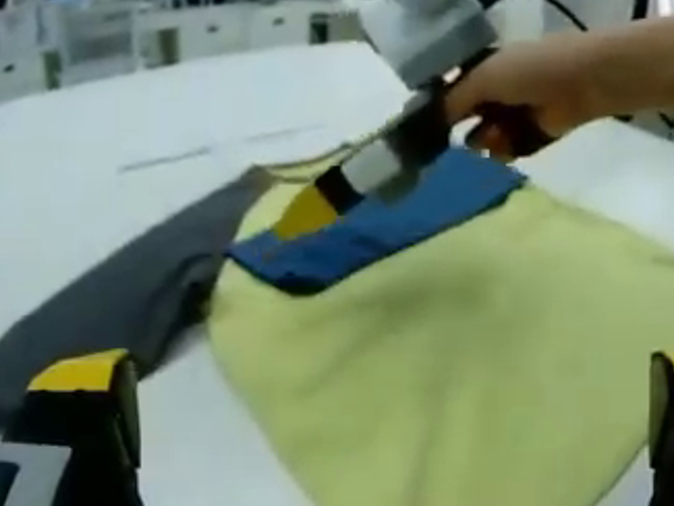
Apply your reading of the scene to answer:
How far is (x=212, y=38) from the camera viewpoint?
91.33 inches

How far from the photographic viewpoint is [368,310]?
0.29m

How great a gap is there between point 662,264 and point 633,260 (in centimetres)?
3.0

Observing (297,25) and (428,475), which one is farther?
(297,25)

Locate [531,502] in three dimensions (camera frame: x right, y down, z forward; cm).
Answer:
(8.7, 12.6, 17.3)

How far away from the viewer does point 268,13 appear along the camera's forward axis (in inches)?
95.20

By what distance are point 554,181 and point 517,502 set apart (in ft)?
1.24

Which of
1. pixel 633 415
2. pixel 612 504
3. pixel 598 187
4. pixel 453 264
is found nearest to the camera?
pixel 612 504

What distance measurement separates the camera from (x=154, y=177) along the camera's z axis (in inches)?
18.68

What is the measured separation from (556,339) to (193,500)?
23.6 cm

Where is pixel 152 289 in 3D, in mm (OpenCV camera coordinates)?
(-138, 31, 309)

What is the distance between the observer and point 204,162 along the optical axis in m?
0.50

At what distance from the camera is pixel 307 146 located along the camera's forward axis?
54.2 centimetres

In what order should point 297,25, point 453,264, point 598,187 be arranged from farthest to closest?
point 297,25, point 598,187, point 453,264

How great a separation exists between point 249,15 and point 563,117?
8.652ft

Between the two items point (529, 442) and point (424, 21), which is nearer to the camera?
point (529, 442)

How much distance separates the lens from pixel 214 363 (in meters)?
0.26

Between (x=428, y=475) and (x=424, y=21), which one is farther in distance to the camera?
(x=424, y=21)

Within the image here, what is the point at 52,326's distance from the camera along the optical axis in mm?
271

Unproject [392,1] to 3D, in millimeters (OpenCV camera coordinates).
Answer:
(31, -149, 230)

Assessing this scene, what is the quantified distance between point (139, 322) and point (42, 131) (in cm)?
56.6

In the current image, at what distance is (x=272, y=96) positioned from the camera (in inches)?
28.85

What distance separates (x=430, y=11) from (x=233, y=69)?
80.2cm
